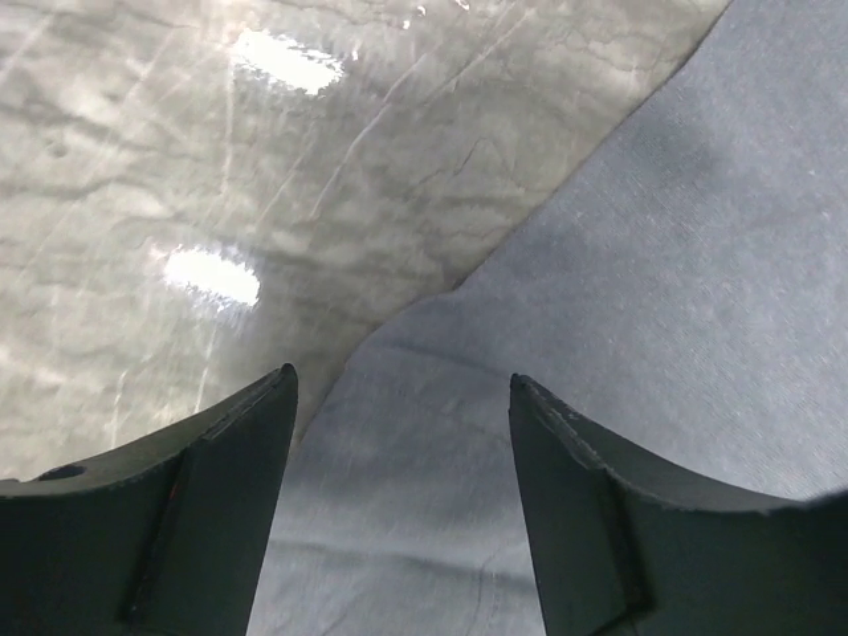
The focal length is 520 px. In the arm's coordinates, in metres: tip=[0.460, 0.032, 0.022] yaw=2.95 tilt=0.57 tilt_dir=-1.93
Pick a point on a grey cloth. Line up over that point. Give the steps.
Grey cloth: pixel (672, 292)
Where the gripper would land: (399, 371)
Offset right in the picture ~ 0.082 m
Offset up in the picture ~ 0.024 m
Picture right, in the arm's axes = (cos(yaw), sin(yaw)) = (cos(2.95), sin(2.95)) = (-0.982, 0.190)
Picture up, in the arm's axes = (-sin(yaw), cos(yaw)) = (-0.190, -0.982)
Move = offset right * picture right + offset up * picture up = 0.082 * (-0.982, 0.190) + 0.024 * (-0.190, -0.982) = (-0.085, -0.008) m
Goal = tip + move = (0.460, 0.032) + (-0.085, -0.008) = (0.375, 0.024) m
Distance to move = sqrt((-0.085)**2 + (-0.008)**2) = 0.085 m
Lined up before moving (within 0.02 m)? 0.085 >= 0.02, so no
